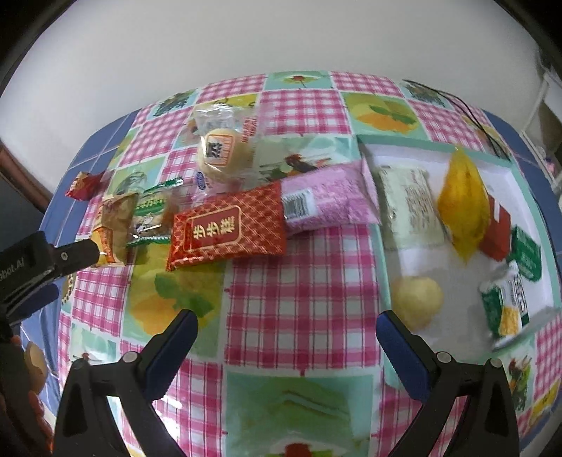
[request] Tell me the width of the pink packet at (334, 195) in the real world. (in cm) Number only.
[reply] 4.6
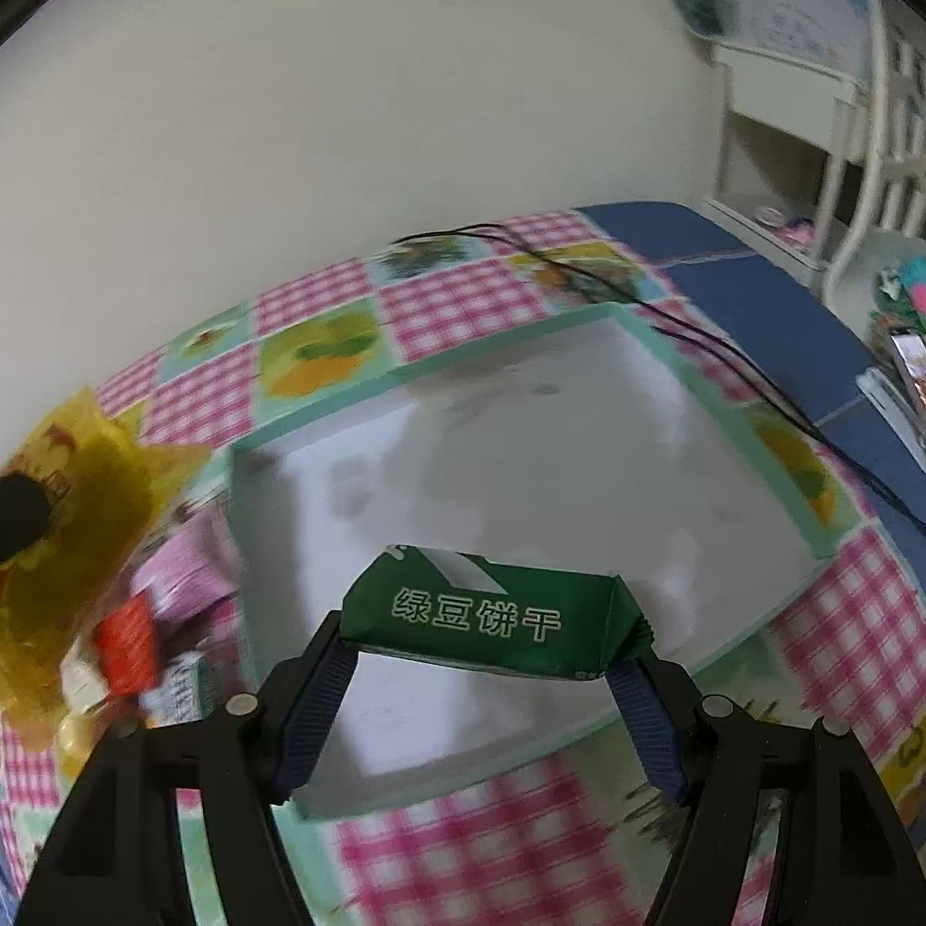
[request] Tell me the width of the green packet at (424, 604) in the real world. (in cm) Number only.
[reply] 2.4
